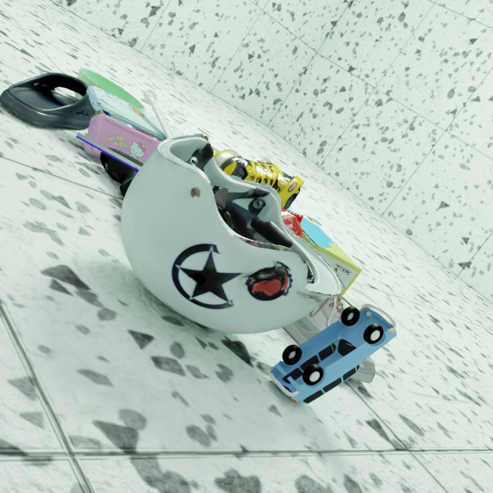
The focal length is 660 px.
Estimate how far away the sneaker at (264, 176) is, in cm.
123.4
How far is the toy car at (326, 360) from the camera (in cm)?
74.3
